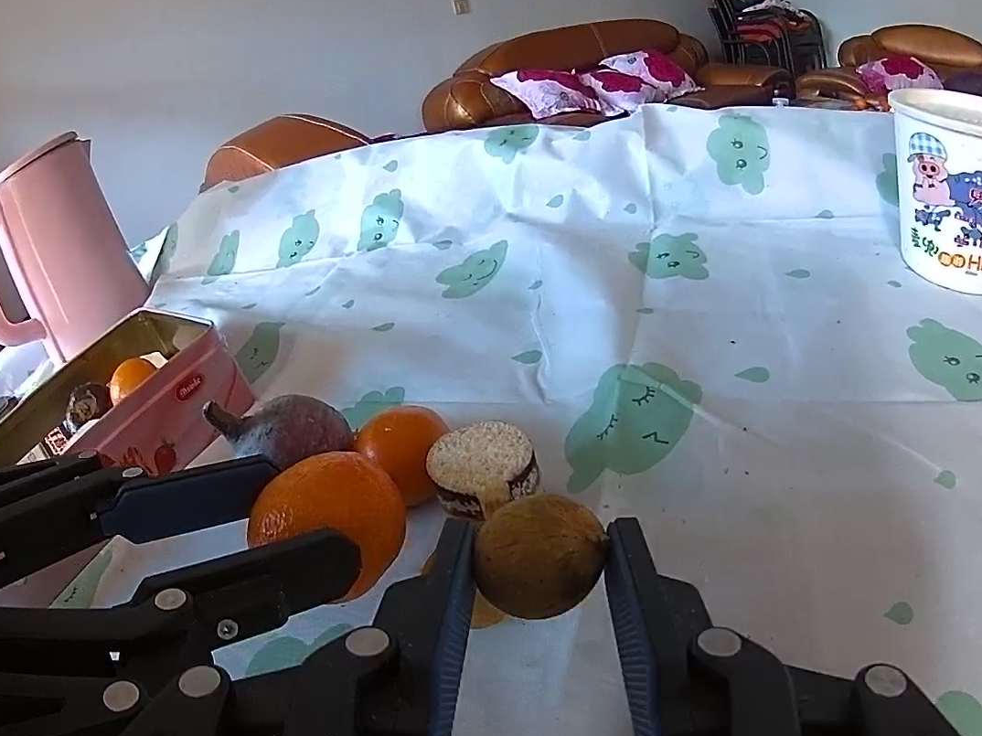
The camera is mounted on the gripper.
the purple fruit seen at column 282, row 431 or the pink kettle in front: The purple fruit.
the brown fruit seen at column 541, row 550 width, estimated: 2.6 cm.
